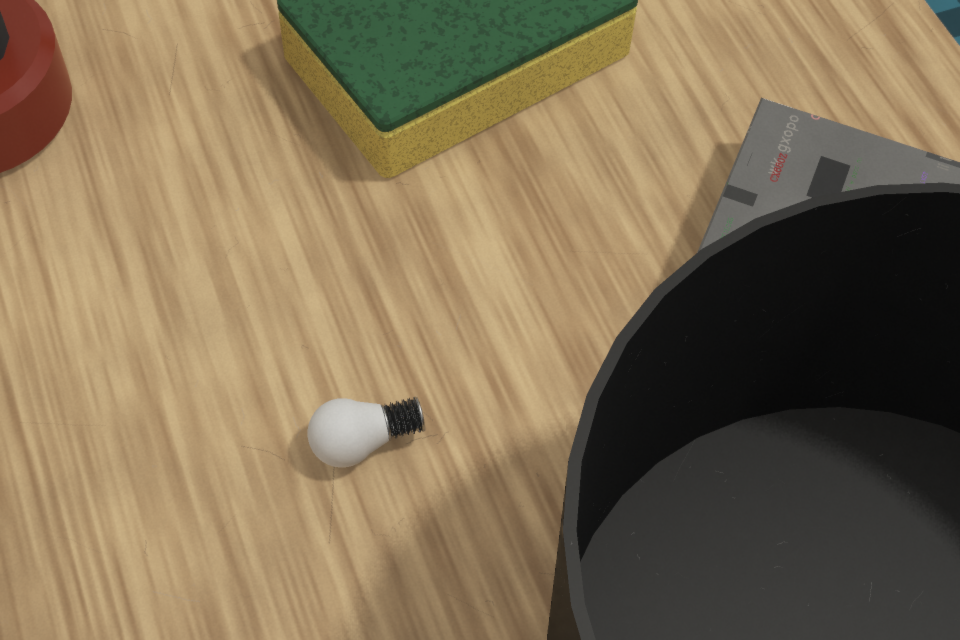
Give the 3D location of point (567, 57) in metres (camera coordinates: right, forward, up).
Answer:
(0.032, 0.507, 0.096)

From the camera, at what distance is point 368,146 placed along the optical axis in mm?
492

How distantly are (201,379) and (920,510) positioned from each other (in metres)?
0.23

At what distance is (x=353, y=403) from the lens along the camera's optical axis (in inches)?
16.83

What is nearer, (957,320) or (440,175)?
(957,320)

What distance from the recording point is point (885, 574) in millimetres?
418

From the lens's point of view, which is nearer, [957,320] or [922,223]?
[922,223]

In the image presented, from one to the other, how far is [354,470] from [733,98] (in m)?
0.21

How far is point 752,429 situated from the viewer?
443 mm

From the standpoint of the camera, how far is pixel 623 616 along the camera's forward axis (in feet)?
1.34

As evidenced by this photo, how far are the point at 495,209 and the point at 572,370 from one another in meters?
0.07

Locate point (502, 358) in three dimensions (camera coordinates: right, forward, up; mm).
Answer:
(7, 460, -13)

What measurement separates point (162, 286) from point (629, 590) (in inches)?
7.41

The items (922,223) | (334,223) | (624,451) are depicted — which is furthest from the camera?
(334,223)

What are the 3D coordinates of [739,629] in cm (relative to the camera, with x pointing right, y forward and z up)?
(7.7, 40.8, -9.1)

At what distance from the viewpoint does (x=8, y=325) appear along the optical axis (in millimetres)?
461

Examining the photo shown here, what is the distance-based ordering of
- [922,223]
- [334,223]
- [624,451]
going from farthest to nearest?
[334,223]
[624,451]
[922,223]

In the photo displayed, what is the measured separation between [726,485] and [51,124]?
268 millimetres

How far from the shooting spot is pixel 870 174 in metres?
0.47

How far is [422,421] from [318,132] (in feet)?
0.44

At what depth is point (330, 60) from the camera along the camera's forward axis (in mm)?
484

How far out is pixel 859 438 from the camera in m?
0.44
